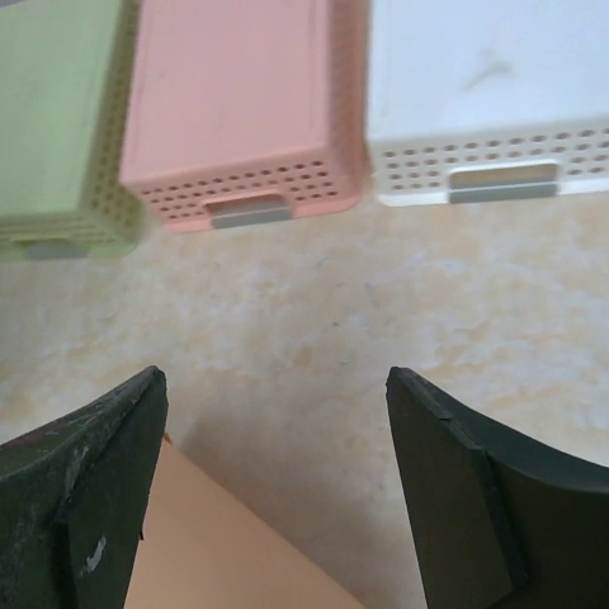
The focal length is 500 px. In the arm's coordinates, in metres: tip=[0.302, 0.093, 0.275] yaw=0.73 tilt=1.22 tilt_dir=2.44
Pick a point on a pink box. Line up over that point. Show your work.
Pink box: at (245, 126)
Going straight down, the gripper lands at: (398, 437)
Error right in the image ≈ -0.095 m
Error up in the image ≈ 0.239 m
Image right, in the arm's axes = (cos(yaw), sin(yaw)) = (cos(0.73), sin(0.73)) = (0.745, 0.667)
Image up, in the arm's axes = (-sin(yaw), cos(yaw)) = (-0.667, 0.745)
Move = error right × image right + error up × image up = -0.095 × (0.745, 0.667) + 0.239 × (-0.667, 0.745) = (-0.230, 0.115) m
New position = tip + move = (0.302, 0.093) + (-0.230, 0.115) = (0.072, 0.208) m
Length of the move = √((-0.230)² + 0.115²) = 0.257 m
Already lined up (within 0.02 m)? 0.257 ≥ 0.02, so no
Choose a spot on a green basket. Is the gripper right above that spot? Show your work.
Green basket: at (33, 190)
Going straight down, the gripper lands at: (398, 437)
Error right in the image ≈ -0.316 m
Error up in the image ≈ 0.225 m
Image right, in the arm's axes = (cos(yaw), sin(yaw)) = (cos(0.73), sin(0.73)) = (0.745, 0.667)
Image up, in the arm's axes = (-sin(yaw), cos(yaw)) = (-0.667, 0.745)
Move = error right × image right + error up × image up = -0.316 × (0.745, 0.667) + 0.225 × (-0.667, 0.745) = (-0.385, -0.043) m
New position = tip + move = (0.302, 0.093) + (-0.385, -0.043) = (-0.083, 0.050) m
Length of the move = √((-0.385)² + (-0.043)²) = 0.387 m
Lined up (within 0.02 m)? 0.387 ≥ 0.02, so no
